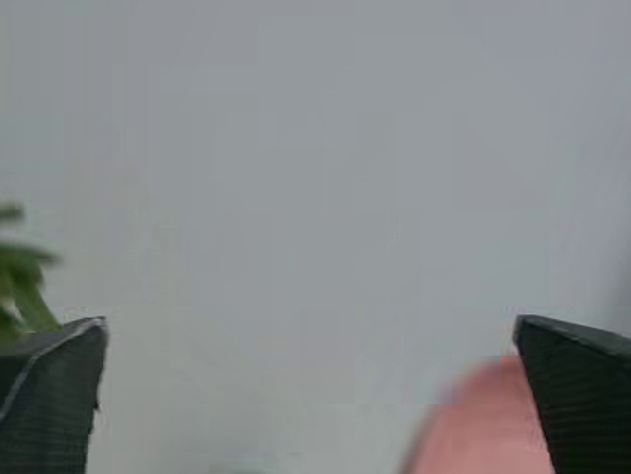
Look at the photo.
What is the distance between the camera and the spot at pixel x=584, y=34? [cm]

82.4 cm

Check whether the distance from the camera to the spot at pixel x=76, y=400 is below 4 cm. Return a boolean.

false

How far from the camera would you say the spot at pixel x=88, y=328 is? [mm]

90 mm

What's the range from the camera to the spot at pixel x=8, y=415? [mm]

61 mm

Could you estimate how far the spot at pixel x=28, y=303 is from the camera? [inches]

18.4 in

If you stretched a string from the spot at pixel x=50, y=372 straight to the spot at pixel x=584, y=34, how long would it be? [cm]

88.7 cm

